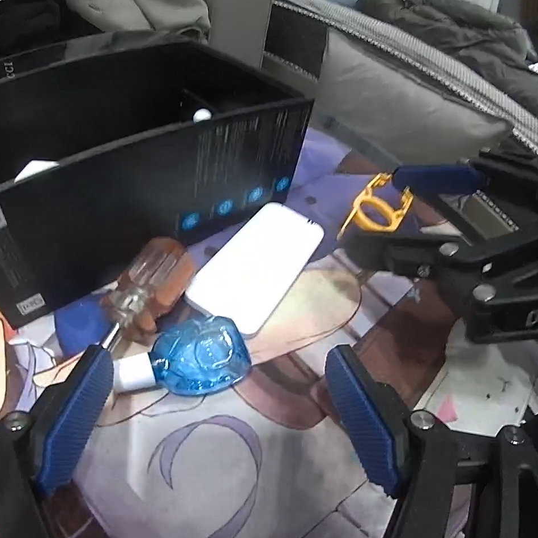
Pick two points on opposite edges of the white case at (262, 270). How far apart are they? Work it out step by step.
True size ~ 4.0 cm
Endpoints: (225, 244), (289, 289)
Size in pixels = sqrt((289 - 225)**2 + (289 - 244)**2) = 78 px
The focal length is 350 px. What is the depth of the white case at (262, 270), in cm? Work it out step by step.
Depth = focal length * true size / size in pixels = 350 * 4.0 / 78 = 17.9 cm
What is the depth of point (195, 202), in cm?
16.5
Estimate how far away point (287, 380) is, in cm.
14.3
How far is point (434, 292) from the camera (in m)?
0.18
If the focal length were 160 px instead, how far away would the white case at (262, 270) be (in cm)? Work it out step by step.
Depth = focal length * true size / size in pixels = 160 * 4.0 / 78 = 8.2 cm
